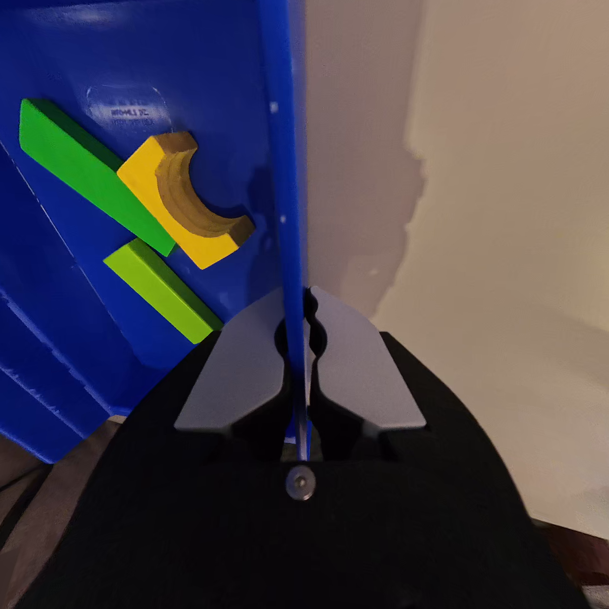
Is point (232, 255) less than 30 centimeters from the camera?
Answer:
Yep.
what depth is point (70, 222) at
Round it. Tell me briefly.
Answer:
Roughly 18 centimeters from the viewpoint.
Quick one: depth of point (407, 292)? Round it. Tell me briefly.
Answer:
Roughly 17 centimeters.
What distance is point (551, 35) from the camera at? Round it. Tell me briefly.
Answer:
Point (551, 35) sits about 10 centimeters away.
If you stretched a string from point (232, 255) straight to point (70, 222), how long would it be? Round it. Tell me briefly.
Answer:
That's roughly 12 centimeters.
